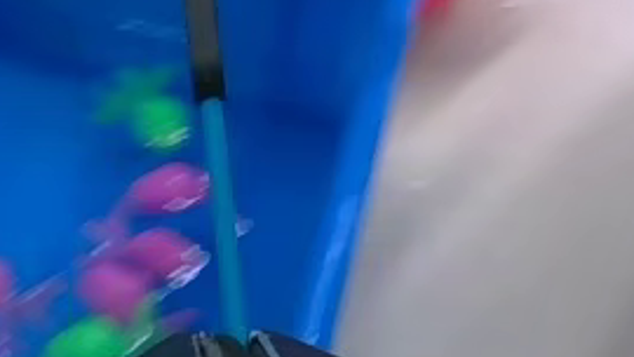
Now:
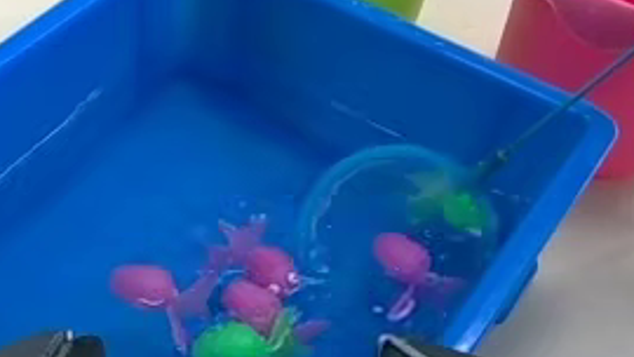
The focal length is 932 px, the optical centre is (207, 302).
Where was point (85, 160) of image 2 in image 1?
out of view
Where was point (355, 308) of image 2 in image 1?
[202, 245]
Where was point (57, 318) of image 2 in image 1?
out of view
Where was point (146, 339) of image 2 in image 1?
out of view
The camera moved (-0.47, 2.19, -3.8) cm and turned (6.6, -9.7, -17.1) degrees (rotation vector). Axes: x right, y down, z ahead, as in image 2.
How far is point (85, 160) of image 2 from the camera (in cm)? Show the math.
Match in image 1: out of view, so can't triangulate
Estimated depth ≈ 38.4 cm
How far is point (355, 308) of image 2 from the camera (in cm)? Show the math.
Match in image 1: (202, 245)
Lens distortion: small
With the camera's turn undone = (202, 245) rotated by (-6.6, 9.7, 17.1) degrees = (360, 376)
Disparity in y = 376 - 308 = 68 px
Pixels from centre = 376 - 302 = 74 px
Depth = (focal length * move down - pixels from centre * move ahead) / disparity = (932 * 2.19 - 74 * (-3.8)) / 68 = (2041.08 - (-281.2)) / 68 = 2322.28 / 68 = 34.2 cm
